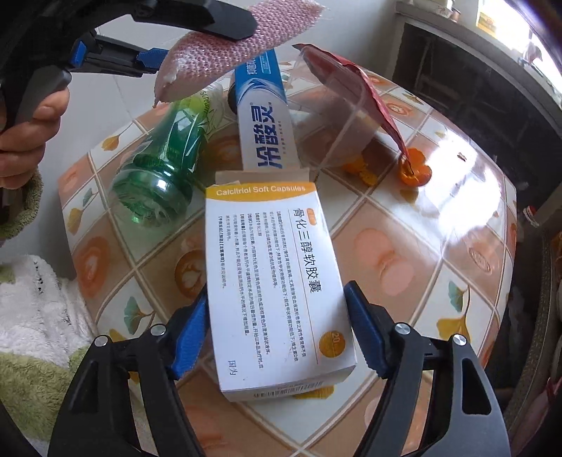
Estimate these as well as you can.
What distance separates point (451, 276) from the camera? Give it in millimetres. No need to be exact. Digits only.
152
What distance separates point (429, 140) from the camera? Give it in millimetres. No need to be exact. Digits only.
255
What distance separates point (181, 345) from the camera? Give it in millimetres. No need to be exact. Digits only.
67
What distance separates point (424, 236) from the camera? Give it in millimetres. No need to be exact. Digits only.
174
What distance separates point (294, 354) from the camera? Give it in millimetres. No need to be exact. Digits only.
87
